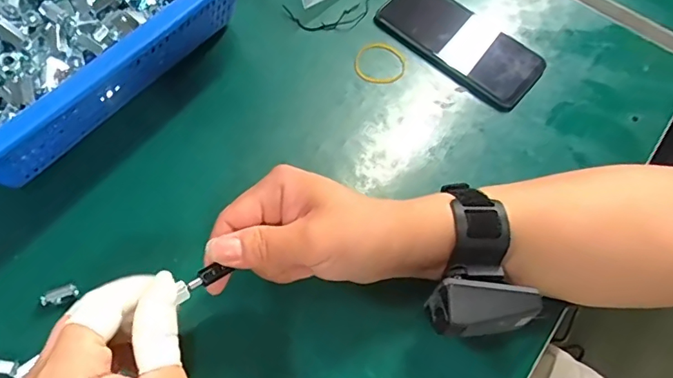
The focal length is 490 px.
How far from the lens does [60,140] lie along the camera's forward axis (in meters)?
0.35

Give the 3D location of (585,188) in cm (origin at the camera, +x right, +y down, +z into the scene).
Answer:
(16.9, -0.1, 34.3)

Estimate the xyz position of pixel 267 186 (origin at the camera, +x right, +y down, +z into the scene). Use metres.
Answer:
(-0.043, -0.002, 0.302)

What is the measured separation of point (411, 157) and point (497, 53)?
0.14 metres

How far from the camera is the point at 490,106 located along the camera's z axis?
0.44 m

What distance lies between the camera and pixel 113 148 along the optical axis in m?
0.40

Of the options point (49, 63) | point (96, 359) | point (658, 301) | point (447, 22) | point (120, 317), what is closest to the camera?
point (96, 359)

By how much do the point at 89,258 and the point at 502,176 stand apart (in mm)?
334

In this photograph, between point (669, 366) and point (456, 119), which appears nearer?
point (456, 119)

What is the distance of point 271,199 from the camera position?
0.30 metres

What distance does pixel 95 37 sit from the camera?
323mm

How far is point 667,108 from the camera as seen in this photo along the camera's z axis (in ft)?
1.49

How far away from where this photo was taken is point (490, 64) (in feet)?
1.47

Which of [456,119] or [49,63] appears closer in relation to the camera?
[49,63]

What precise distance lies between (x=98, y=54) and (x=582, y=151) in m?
0.39

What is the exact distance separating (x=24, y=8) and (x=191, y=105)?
0.464ft

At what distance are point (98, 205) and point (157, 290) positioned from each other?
153mm

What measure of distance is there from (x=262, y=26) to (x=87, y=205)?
225mm

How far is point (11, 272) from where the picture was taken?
341 millimetres

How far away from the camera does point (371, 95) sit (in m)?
0.43

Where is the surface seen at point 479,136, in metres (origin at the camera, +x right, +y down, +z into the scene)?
(0.123, -0.046, 0.428)

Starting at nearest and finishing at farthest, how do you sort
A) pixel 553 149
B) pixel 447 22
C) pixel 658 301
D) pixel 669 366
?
pixel 658 301
pixel 553 149
pixel 447 22
pixel 669 366
